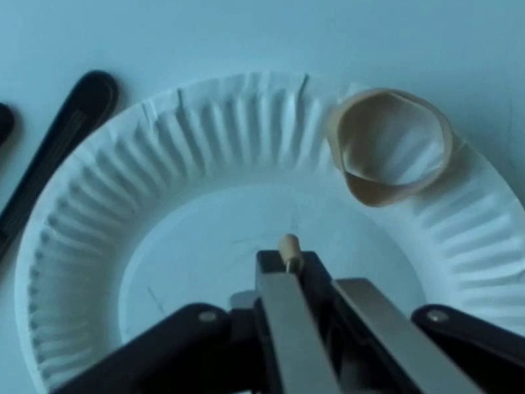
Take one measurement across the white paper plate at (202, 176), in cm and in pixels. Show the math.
Actual size ≈ 20.0 cm
Edges: (21, 245), (516, 199)
Size in the image = √((516 - 21)² + (245 - 199)²) = 497 px
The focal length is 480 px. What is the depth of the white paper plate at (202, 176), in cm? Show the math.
Distance = focal length · actual size / size in the image = 480 · 20.0 / 497 = 19.3 cm
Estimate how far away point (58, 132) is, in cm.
21.0
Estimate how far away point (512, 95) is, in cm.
17.6
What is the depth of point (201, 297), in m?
0.23
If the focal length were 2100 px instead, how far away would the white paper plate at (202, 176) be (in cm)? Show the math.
Distance = focal length · actual size / size in the image = 2100 · 20.0 / 497 = 84.5 cm
